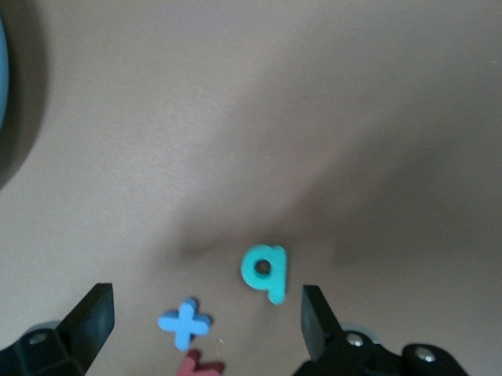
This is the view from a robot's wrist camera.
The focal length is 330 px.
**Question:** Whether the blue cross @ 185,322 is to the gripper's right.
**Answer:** No

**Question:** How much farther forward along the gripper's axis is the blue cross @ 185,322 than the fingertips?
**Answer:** Roughly 0.024 meters ahead of the tips.

